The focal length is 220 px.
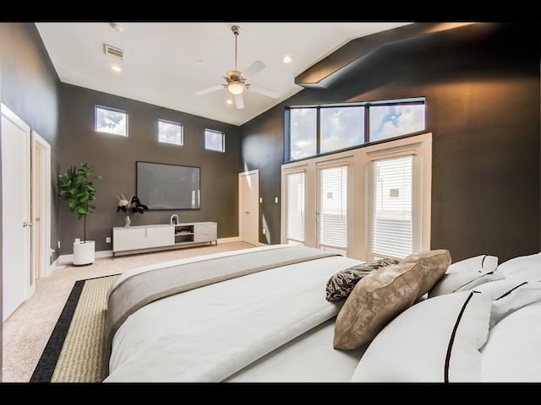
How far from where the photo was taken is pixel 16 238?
2.23m

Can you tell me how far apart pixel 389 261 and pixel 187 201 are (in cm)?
504

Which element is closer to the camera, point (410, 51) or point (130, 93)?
point (410, 51)

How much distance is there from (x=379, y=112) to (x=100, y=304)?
14.2 feet

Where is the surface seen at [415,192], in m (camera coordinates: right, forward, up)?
(1.89, 2.89, 0.13)

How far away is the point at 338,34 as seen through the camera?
2959 mm

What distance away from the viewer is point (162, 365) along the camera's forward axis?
73 cm

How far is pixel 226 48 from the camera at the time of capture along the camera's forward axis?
10.4 ft

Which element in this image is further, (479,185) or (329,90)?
(329,90)

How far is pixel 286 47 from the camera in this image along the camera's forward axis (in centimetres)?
318

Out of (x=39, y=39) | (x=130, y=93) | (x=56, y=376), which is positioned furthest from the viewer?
(x=130, y=93)

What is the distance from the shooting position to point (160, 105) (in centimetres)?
509

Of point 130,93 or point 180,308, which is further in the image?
point 130,93

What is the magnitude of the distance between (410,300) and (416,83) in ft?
10.1

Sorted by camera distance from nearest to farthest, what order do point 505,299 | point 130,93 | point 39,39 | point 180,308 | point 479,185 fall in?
1. point 505,299
2. point 180,308
3. point 479,185
4. point 39,39
5. point 130,93

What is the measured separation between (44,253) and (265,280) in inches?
142

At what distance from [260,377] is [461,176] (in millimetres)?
2956

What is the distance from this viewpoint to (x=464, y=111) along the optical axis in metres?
2.48

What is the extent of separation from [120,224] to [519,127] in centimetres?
621

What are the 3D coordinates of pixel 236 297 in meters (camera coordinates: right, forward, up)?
(-0.19, 1.21, -0.52)

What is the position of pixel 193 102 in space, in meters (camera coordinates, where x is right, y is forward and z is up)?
(-1.71, 4.91, 2.22)

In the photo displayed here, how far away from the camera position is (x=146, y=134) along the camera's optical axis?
495 centimetres

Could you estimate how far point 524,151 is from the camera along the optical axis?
2.13 metres
